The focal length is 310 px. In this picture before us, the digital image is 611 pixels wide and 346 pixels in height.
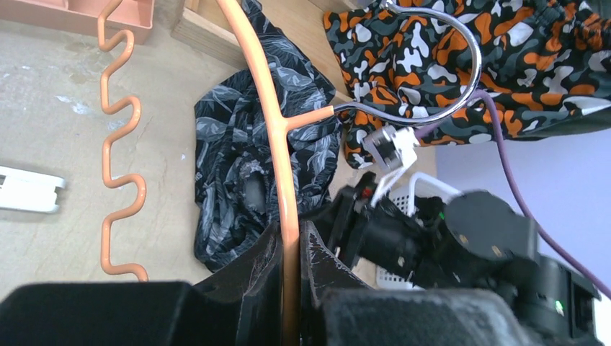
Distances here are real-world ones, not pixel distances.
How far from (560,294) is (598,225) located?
1.838 ft

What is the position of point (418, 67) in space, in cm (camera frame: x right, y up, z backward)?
(20.2, 20.3, -57.7)

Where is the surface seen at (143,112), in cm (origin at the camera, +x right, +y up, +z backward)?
(-21.5, 8.1, -39.6)

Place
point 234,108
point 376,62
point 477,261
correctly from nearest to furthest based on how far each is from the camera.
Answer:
point 477,261, point 234,108, point 376,62

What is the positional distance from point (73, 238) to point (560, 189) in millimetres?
889

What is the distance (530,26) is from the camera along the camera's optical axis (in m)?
0.42

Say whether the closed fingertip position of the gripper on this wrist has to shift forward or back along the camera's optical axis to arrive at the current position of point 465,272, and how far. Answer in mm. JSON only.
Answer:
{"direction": "forward", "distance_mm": 86}

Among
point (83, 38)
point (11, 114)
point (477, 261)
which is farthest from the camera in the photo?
point (83, 38)

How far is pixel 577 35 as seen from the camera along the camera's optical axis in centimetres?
38.0

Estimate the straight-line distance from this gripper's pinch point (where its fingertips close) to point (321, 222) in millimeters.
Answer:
157

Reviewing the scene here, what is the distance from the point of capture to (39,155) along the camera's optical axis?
1.059 feet

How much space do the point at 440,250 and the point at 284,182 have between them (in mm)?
172

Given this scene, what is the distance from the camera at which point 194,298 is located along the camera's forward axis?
0.109ft

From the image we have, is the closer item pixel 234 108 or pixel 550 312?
pixel 550 312

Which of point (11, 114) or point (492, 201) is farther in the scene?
point (11, 114)

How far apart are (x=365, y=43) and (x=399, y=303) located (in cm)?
70.2

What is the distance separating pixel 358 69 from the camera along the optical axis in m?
0.66

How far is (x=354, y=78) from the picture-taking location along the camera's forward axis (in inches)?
25.89

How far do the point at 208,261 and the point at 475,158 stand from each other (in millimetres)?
748

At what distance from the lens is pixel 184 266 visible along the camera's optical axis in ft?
1.31

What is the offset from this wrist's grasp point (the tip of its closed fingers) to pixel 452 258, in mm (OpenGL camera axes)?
(115, -37, -84)

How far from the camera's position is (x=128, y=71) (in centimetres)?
39.1

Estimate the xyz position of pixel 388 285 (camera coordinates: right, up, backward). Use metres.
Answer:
(0.152, -0.211, -0.598)

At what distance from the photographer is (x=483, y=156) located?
82.1cm

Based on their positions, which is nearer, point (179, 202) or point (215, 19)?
point (179, 202)

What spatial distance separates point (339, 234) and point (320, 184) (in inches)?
7.71

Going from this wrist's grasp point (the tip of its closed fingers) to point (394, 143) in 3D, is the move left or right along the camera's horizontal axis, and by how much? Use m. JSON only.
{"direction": "right", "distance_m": 0.084}
